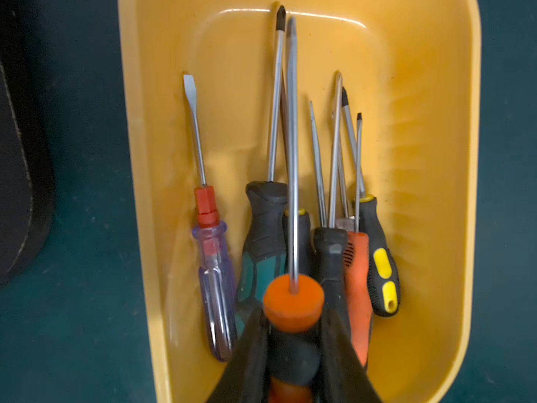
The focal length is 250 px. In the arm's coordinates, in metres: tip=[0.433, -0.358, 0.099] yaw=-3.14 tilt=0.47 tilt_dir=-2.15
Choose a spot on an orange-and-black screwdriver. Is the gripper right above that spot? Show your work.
Orange-and-black screwdriver: pixel (293, 298)
Going straight down, the gripper lands at: (296, 325)
Offset right in the image ~ -0.005 m
Offset up in the image ~ 0.017 m
Image right, in the arm's axes = (cos(yaw), sin(yaw)) = (cos(-3.14), sin(-3.14)) = (-1.000, -0.002)
Image up, in the arm's axes = (-sin(yaw), cos(yaw)) = (0.002, -1.000)
Move = offset right * image right + offset up * image up = -0.005 * (-1.000, -0.002) + 0.017 * (0.002, -1.000) = (0.005, -0.017) m
Target = tip + move = (0.433, -0.358) + (0.005, -0.017) = (0.438, -0.375) m
Distance to move = sqrt(0.005**2 + (-0.017)**2) = 0.018 m
Lined up (within 0.02 m)? 0.018 < 0.02, so yes
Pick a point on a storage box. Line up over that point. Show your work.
Storage box: pixel (446, 157)
Going straight down, the gripper lands at: (296, 325)
Offset right in the image ~ 0.094 m
Offset up in the image ~ 0.060 m
Image right, in the arm's axes = (cos(yaw), sin(yaw)) = (cos(-3.14), sin(-3.14)) = (-1.000, -0.002)
Image up, in the arm's axes = (-sin(yaw), cos(yaw)) = (0.002, -1.000)
Move = offset right * image right + offset up * image up = 0.094 * (-1.000, -0.002) + 0.060 * (0.002, -1.000) = (-0.094, -0.060) m
Target = tip + move = (0.433, -0.358) + (-0.094, -0.060) = (0.339, -0.418) m
Distance to move = sqrt((-0.094)**2 + (-0.060)**2) = 0.112 m
Already lined up (within 0.02 m)? 0.112 >= 0.02, so no
